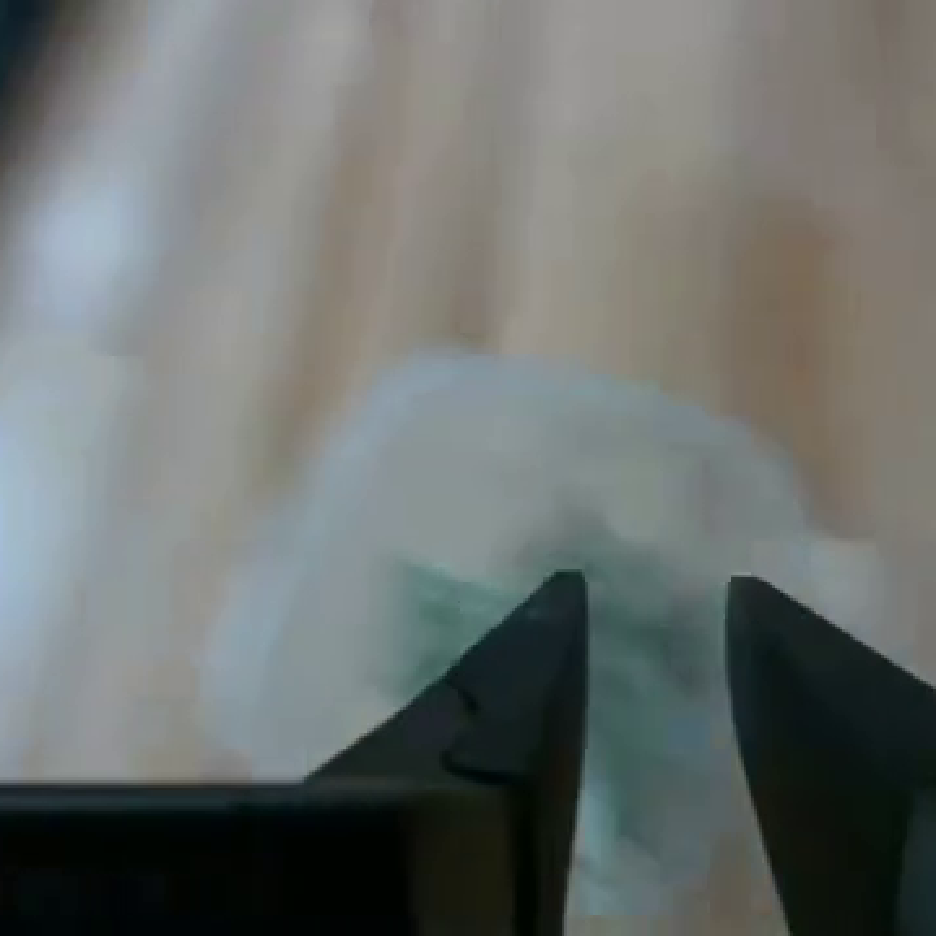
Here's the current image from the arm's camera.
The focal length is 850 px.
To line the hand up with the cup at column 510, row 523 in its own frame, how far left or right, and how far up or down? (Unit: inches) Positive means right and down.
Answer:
-1.2, 1.0
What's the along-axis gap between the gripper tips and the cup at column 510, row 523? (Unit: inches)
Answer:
3.5
